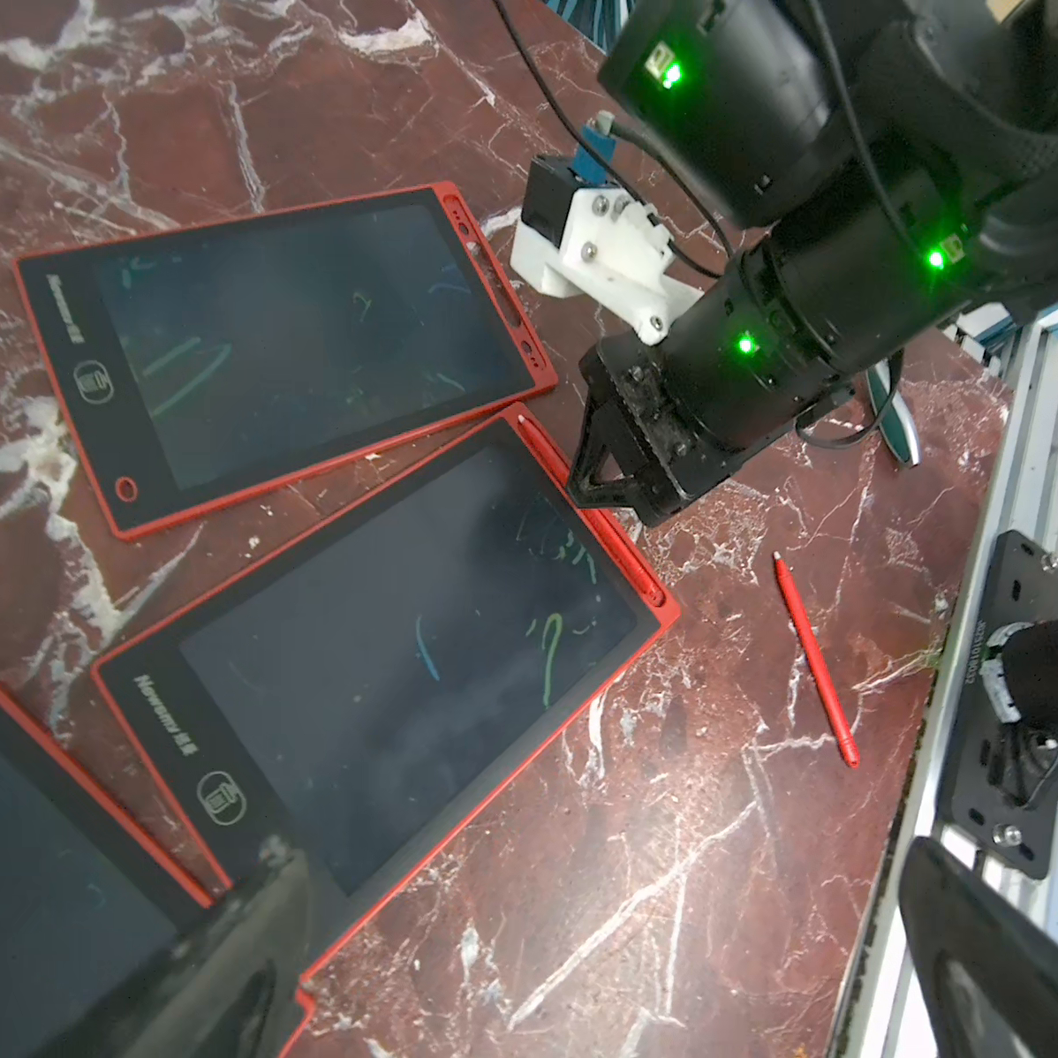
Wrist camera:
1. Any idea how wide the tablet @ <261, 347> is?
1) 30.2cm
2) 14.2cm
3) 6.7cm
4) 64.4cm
2) 14.2cm
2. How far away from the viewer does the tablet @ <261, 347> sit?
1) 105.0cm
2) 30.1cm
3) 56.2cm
2) 30.1cm
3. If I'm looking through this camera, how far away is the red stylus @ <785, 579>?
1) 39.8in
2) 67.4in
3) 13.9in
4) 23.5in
3) 13.9in
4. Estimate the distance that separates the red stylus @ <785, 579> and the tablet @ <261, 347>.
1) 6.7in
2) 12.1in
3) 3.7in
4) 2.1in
2) 12.1in
